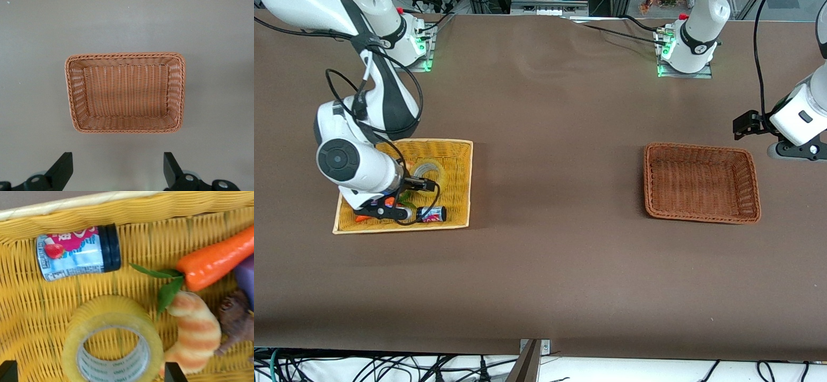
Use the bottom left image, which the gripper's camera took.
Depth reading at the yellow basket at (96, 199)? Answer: 8.0 inches.
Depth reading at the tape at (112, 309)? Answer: 10.5 inches.
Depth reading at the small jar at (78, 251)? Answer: 9.2 inches.
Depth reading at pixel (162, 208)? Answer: 9.5 inches.
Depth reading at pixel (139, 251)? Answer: 11.3 inches.
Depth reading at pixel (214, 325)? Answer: 11.6 inches.
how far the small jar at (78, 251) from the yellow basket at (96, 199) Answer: 2.1 inches.
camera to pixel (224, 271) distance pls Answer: 10.7 inches.
